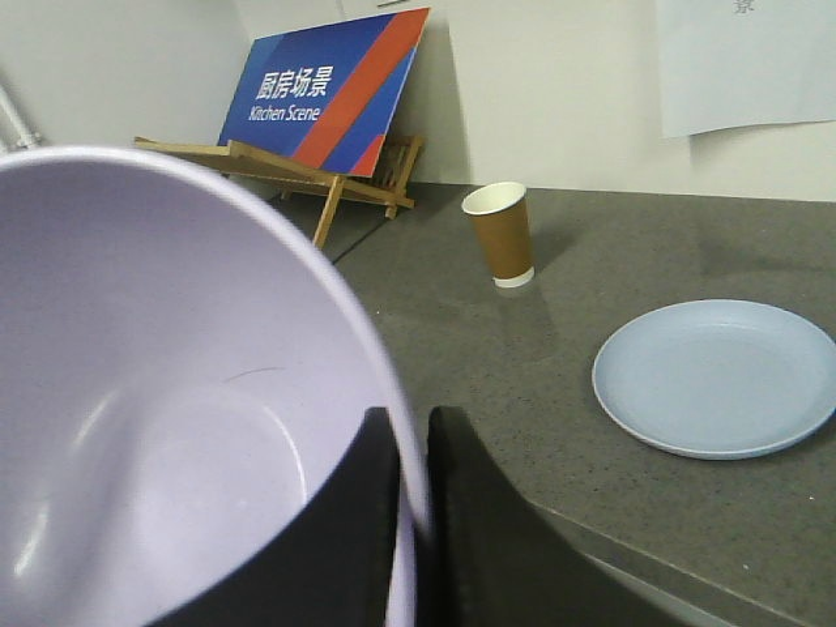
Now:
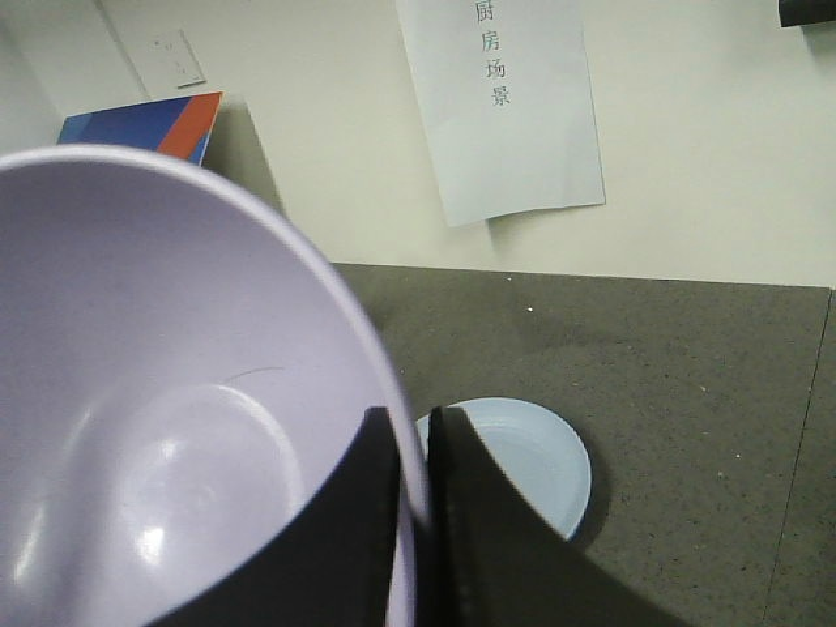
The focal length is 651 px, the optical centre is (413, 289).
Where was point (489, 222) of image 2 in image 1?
[697, 141]
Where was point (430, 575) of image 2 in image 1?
on the gripper
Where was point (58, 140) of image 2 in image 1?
[248, 61]
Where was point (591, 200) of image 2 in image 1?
[824, 116]
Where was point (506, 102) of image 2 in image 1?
[749, 10]
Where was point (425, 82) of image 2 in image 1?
out of view
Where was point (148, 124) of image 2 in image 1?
[342, 47]
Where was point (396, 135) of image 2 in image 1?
[609, 49]
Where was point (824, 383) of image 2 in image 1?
out of view
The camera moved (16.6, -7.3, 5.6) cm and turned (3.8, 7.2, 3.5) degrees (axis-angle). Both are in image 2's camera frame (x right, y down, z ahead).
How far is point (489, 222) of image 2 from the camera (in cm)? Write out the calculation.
Same point in image 1: (697, 141)
Lens distortion: small
With the camera's turn undone = (697, 141) rotated by (-3.8, -7.2, -3.5) degrees = (594, 178)
Disparity in x = 594 - 489 = 105 px
Pixels from centre = 594 - 413 = 181 px
Depth = (focal length · move right - pixels from centre · move ahead) / disparity = (651 · 16.6 - 181 · 5.6) / 105 = (10806.6 - 1013.6) / 105 = 9793 / 105 = 93.3 cm
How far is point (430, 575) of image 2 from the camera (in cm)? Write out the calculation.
Same point in image 1: it moves with the camera, so can't triangulate
Depth ≈ 9.6 cm
